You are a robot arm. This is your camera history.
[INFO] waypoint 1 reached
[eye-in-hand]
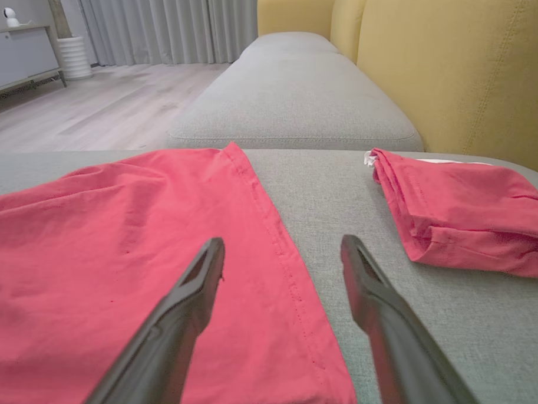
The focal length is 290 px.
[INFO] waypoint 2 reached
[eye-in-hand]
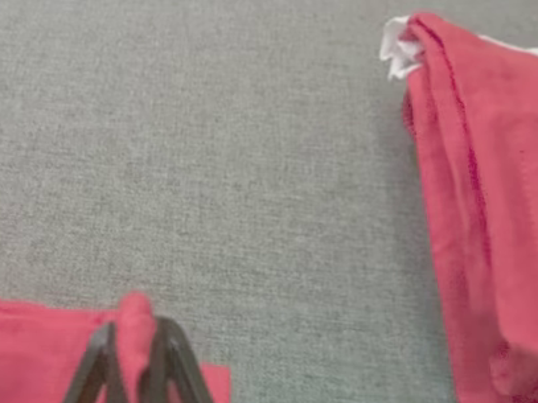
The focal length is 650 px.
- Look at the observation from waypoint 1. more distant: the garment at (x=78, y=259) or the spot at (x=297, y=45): the spot at (x=297, y=45)
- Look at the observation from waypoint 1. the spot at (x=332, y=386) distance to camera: 0.14 m
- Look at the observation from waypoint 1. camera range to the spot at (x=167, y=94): 2.28 m
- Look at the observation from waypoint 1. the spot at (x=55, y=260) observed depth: 0.21 m
